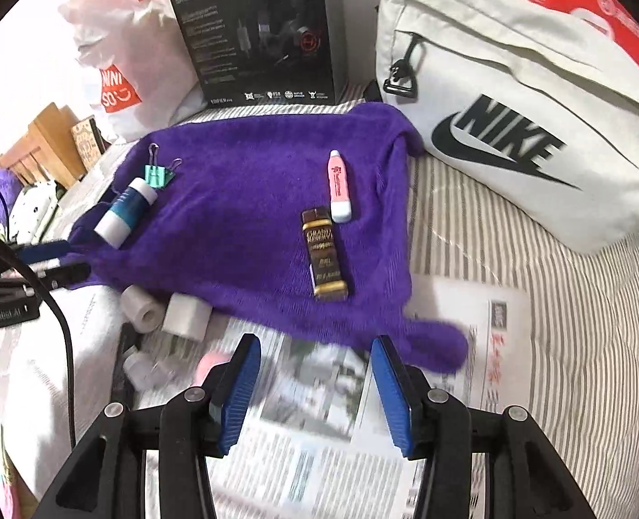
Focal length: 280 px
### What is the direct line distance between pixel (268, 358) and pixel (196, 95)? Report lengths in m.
That's roughly 0.414 m.

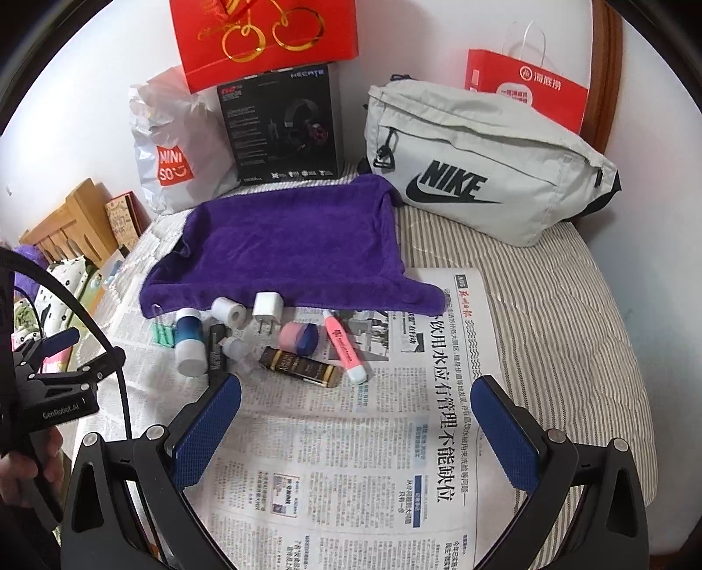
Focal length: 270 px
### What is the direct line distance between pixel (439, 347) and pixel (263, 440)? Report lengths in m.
That's roughly 0.192 m.

